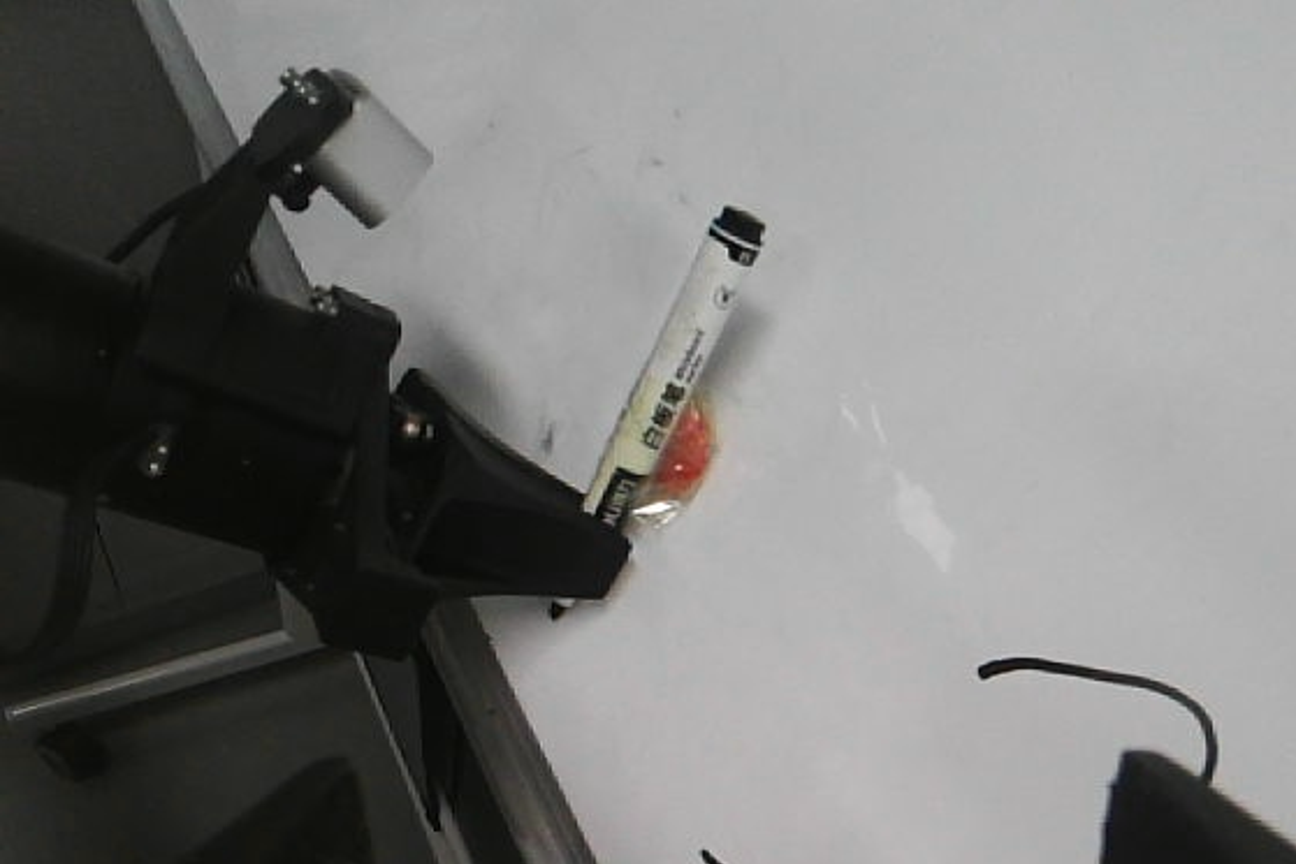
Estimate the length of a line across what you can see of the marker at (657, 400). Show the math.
True size ≈ 9.7 cm
Endpoints: (601, 519), (746, 214)
Size in the image = √((746 - 601)² + (519 - 214)²) = 338 px
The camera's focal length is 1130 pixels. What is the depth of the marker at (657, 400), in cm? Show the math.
Depth = focal length · true size / size in the image = 1130 · 9.7 / 338 = 32.4 cm
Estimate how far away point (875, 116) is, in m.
0.341
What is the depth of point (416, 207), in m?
0.455
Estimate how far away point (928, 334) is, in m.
0.312
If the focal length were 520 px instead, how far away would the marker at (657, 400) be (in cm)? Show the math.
Depth = focal length · true size / size in the image = 520 · 9.7 / 338 = 14.9 cm
